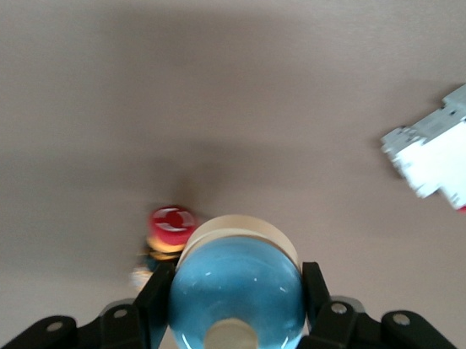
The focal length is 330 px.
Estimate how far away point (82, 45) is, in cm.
23.6
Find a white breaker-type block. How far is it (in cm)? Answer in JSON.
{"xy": [453, 157], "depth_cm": 22.3}
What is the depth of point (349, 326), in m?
0.102
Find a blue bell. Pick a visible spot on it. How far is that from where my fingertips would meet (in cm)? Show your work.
Where the fingertips would meet: pixel (237, 276), depth ~ 16.4 cm
Blue bell: pixel (236, 270), depth ~ 12.5 cm
Ahead = object depth - fingertip depth = 12.5 - 16.4 = -3.9 cm
Right of the fingertips ~ 0.2 cm
Down from the fingertips ~ -1.7 cm
Distance = sqrt(ahead**2 + right**2 + down**2) = sqrt((-3.9)**2 + 0.2**2 + (-1.7)**2) = 4.3 cm
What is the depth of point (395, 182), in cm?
26.9
